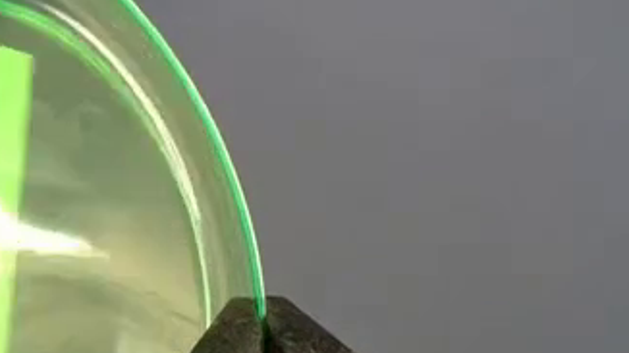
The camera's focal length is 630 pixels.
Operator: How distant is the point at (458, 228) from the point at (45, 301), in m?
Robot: 0.15 metres
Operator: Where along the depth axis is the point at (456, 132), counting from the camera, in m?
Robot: 0.25 metres
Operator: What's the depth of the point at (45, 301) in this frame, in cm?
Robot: 15 centimetres
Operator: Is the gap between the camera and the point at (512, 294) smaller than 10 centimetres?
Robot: no
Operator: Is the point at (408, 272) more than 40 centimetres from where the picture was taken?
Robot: no
